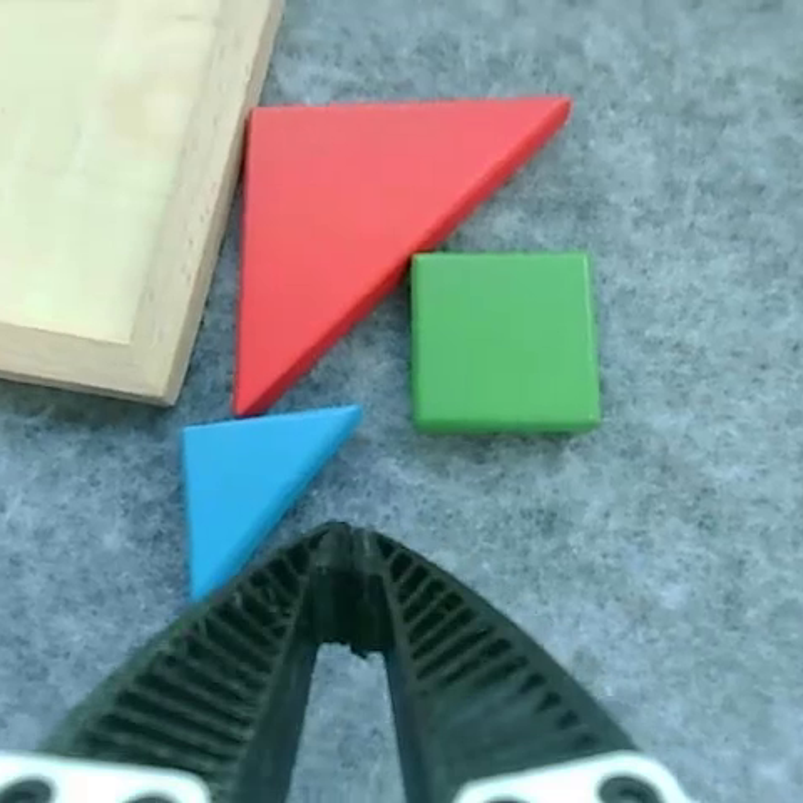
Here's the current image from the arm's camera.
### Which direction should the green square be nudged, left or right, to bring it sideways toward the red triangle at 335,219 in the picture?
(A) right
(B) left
B

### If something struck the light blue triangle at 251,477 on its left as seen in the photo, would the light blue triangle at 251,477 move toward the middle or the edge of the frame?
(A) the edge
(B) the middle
B

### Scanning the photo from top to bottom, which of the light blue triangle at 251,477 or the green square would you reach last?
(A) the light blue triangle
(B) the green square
A

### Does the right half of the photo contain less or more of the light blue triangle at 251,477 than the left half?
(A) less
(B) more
A

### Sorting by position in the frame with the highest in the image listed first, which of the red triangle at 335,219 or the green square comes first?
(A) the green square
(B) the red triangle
B

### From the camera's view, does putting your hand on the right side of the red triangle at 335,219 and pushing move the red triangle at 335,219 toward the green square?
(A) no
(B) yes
A

